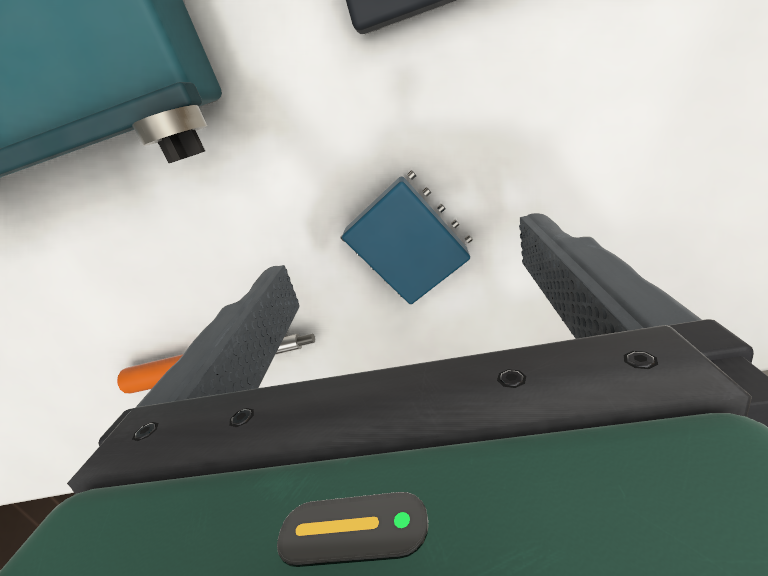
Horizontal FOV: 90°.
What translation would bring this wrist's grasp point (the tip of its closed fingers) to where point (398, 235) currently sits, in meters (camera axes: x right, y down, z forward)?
(-0.001, -0.016, 0.016)

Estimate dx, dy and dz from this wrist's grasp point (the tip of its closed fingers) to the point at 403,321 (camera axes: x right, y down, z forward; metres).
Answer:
(0.004, 0.033, 0.061)

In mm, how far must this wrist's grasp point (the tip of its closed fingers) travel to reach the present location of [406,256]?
22

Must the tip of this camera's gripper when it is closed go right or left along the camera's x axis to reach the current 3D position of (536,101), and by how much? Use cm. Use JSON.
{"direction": "right", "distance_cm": 6.5}

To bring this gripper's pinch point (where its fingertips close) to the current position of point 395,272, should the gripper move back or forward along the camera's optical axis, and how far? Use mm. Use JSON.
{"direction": "forward", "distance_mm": 26}

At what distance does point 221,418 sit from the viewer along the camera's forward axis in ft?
0.246

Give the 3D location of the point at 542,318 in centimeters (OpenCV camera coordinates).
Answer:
(9.9, 1.9, 24.1)

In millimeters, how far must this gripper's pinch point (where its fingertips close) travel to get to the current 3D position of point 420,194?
47

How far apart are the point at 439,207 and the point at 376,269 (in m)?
0.048

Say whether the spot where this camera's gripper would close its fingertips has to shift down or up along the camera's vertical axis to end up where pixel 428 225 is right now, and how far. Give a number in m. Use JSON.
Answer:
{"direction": "up", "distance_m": 0.021}

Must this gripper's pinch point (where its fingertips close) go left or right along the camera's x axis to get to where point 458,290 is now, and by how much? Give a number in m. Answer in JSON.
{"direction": "right", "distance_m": 0.036}

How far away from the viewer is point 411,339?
25.2cm

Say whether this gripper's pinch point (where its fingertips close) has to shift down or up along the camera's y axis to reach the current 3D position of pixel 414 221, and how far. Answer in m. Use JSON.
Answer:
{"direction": "up", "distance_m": 0.023}

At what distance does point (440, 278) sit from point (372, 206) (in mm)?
54

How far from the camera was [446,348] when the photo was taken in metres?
0.254

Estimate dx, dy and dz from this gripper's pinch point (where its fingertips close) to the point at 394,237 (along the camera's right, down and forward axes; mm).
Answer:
(-3, -15, 17)

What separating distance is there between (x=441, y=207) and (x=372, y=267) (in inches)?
1.94

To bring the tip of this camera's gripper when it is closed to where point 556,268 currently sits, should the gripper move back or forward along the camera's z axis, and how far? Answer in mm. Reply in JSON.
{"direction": "back", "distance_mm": 53}

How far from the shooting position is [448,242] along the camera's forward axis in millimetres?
202

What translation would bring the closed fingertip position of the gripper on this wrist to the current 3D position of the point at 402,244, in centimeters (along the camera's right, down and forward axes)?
(0.1, -1.2, 1.8)
